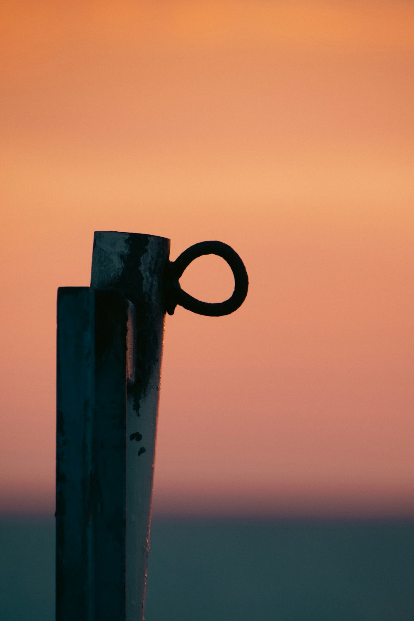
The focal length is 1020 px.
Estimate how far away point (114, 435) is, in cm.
68.2
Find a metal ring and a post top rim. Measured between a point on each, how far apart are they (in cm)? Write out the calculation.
Metal ring: pixel (193, 302), depth ≈ 80.2 cm
Post top rim: pixel (131, 234), depth ≈ 77.5 cm
Gap in the image plane ≈ 6.9 cm
Depth gap = 80.2 - 77.5 = 2.7 cm
Distance = √(gap in the image plane² + depth gap²) = √(6.9² + 2.7²) = 7.4 cm
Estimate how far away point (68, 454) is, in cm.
67.6
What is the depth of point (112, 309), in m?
0.692
